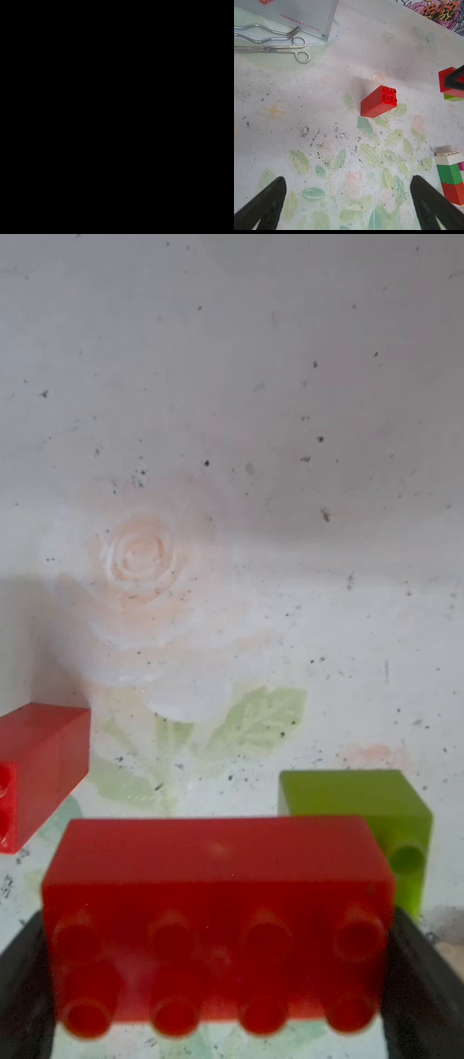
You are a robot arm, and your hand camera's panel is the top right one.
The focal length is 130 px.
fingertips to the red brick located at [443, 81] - 8 inches
